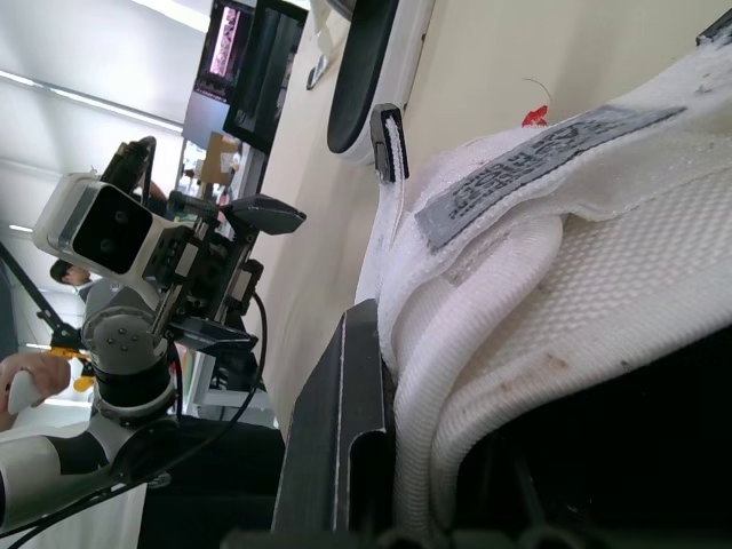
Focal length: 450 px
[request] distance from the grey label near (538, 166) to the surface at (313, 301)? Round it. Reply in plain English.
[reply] The grey label near (538, 166) and the surface at (313, 301) sit about 0.30 meters from each other.
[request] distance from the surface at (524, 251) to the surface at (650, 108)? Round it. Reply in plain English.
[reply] The surface at (524, 251) and the surface at (650, 108) sit about 0.03 meters from each other.
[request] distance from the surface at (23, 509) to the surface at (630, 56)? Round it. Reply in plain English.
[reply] The surface at (23, 509) and the surface at (630, 56) sit about 0.44 meters from each other.
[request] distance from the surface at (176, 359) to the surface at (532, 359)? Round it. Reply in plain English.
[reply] The surface at (176, 359) and the surface at (532, 359) sit about 0.38 meters from each other.
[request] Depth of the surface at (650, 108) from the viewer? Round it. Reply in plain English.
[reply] From the lens, the surface at (650, 108) is about 0.07 meters away.
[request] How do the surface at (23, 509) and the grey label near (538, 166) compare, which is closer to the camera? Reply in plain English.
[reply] Comparing the surface at (23, 509) with the grey label near (538, 166), the nearer to the camera is the grey label near (538, 166).
